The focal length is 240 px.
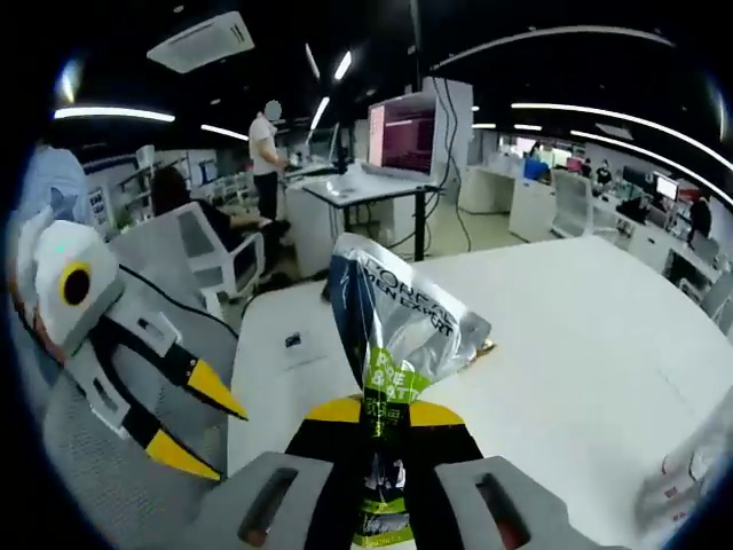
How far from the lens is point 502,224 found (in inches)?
112.16

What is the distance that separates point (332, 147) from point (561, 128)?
4.95 m

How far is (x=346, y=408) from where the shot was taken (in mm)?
92

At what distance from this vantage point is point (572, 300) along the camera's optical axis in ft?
1.11

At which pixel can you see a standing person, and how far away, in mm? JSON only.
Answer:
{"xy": [269, 149], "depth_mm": 1487}

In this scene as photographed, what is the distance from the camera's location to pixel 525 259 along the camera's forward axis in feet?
1.57

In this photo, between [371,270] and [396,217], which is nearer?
[371,270]

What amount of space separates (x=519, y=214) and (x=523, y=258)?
2342 mm

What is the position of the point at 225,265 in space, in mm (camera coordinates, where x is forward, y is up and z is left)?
(989, 108, 753)

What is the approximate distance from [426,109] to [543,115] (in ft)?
17.27

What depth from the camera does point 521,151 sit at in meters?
3.86

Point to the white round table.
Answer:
[596, 332]

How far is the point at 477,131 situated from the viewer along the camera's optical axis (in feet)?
13.17

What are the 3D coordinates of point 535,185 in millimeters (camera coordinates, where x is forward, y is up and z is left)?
(1987, 1068, -1601)

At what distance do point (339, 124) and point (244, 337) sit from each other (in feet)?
3.90

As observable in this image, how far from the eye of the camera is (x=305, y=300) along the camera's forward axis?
0.37 metres

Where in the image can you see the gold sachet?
(482, 350)

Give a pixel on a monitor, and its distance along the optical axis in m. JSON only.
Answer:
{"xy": [401, 132], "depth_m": 0.557}

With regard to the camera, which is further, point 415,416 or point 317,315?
point 317,315

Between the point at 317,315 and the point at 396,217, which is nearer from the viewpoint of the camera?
the point at 317,315

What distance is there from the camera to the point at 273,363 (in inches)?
10.35

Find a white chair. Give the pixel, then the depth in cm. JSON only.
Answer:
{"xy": [195, 252], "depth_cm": 89.2}
